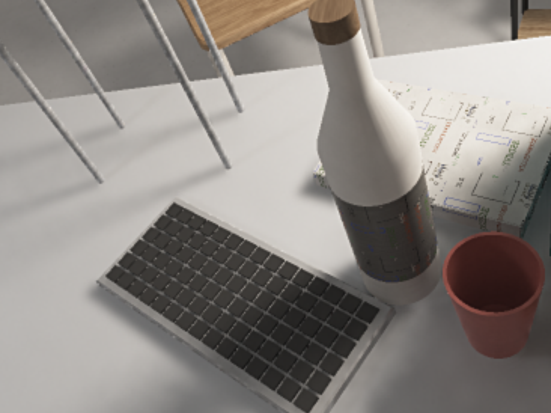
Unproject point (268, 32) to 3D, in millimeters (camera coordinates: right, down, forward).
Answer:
(-24, -606, 2191)

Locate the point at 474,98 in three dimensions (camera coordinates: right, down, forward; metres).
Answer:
(0.220, -0.119, 0.686)

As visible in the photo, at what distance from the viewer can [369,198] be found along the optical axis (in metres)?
0.466

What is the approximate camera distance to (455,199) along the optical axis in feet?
2.005

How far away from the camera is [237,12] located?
146.6 cm

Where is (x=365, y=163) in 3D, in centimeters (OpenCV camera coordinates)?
(6.3, -3.0, 44.2)

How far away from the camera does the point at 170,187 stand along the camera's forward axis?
0.773 m

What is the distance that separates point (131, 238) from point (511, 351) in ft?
1.413

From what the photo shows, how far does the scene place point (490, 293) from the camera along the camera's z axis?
0.542m

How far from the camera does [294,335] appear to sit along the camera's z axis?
578mm

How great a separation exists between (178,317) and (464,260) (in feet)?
0.938

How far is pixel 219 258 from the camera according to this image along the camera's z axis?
0.660 meters

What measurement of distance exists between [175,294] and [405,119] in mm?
317

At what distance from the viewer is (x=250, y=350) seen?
58.6cm

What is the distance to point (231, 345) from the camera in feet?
1.940
